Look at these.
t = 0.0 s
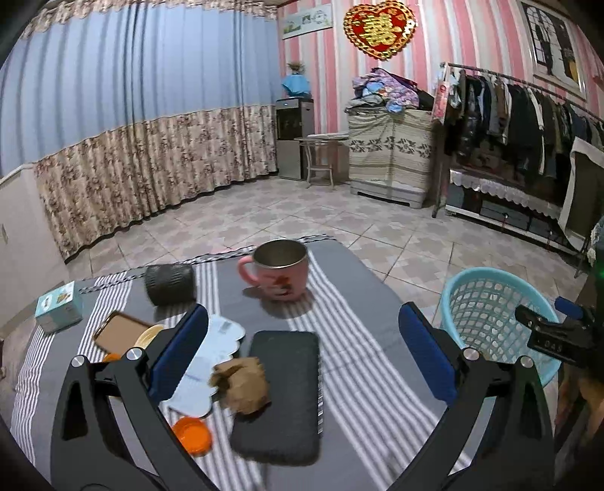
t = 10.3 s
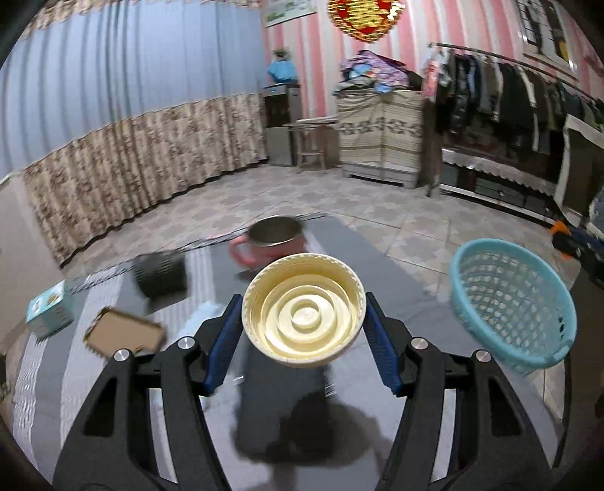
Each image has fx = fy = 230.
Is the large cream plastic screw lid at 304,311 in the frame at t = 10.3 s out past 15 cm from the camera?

No.

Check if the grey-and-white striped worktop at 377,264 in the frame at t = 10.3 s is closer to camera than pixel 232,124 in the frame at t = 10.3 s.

Yes.

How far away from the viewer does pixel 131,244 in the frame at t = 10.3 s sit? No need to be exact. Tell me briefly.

Around 143 cm.

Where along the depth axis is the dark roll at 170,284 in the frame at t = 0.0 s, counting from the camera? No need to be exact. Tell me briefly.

Estimated at 29 cm.

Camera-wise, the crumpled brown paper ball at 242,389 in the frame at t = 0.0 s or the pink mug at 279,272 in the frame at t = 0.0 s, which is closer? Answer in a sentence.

The crumpled brown paper ball is nearer.

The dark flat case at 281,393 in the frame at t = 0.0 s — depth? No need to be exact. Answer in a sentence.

Its depth is about 19 cm.

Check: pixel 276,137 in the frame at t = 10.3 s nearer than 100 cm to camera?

No.

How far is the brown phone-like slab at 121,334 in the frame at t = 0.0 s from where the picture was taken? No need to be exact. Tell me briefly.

Around 25 cm.

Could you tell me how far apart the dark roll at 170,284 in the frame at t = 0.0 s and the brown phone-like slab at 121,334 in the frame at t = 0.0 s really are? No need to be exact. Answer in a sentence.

My estimate is 12 cm.

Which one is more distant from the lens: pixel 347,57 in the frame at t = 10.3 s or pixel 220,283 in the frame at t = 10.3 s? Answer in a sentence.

That's pixel 347,57 in the frame at t = 10.3 s.

